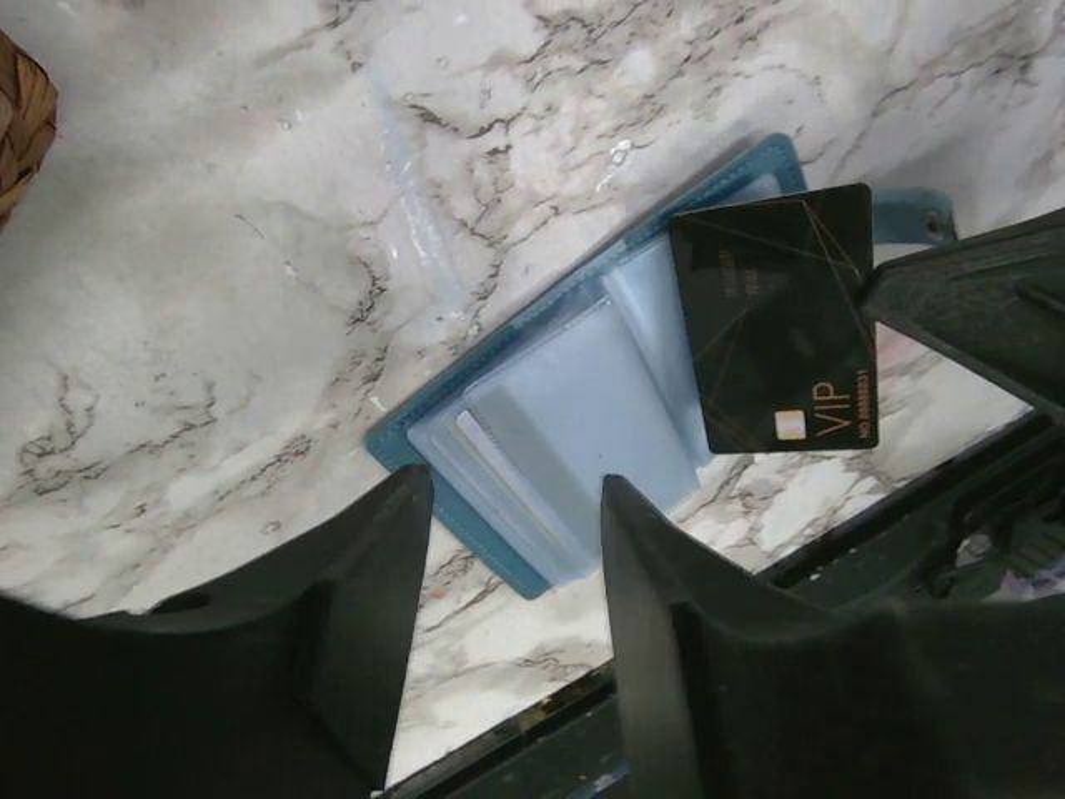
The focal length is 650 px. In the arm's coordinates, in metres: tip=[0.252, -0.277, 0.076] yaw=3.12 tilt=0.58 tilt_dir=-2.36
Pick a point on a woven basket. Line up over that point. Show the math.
Woven basket: pixel (27, 92)
Where the gripper would land: (435, 389)
Offset right in the image ~ -0.078 m
Offset up in the image ~ 0.082 m
Image right, in the arm's axes = (cos(yaw), sin(yaw)) = (cos(3.12), sin(3.12)) = (-1.000, 0.022)
Image up, in the arm's axes = (-sin(yaw), cos(yaw)) = (-0.022, -1.000)
Move = offset right * image right + offset up * image up = -0.078 * (-1.000, 0.022) + 0.082 * (-0.022, -1.000) = (0.076, -0.084) m
Goal = tip + move = (0.252, -0.277) + (0.076, -0.084) = (0.328, -0.361) m
Length of the move = sqrt(0.076**2 + (-0.084)**2) = 0.113 m
Lined up before moving (within 0.02 m)? 0.113 >= 0.02, so no
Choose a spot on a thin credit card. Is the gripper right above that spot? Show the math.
Thin credit card: pixel (774, 270)
Where the gripper would land: (435, 389)
Offset right in the image ~ 0.093 m
Offset up in the image ~ 0.035 m
Image right, in the arm's axes = (cos(yaw), sin(yaw)) = (cos(3.12), sin(3.12)) = (-1.000, 0.022)
Image up, in the arm's axes = (-sin(yaw), cos(yaw)) = (-0.022, -1.000)
Move = offset right * image right + offset up * image up = 0.093 * (-1.000, 0.022) + 0.035 * (-0.022, -1.000) = (-0.094, -0.033) m
Goal = tip + move = (0.252, -0.277) + (-0.094, -0.033) = (0.158, -0.310) m
Length of the move = sqrt((-0.094)**2 + (-0.033)**2) = 0.100 m
Lined up (within 0.02 m)? 0.100 >= 0.02, so no
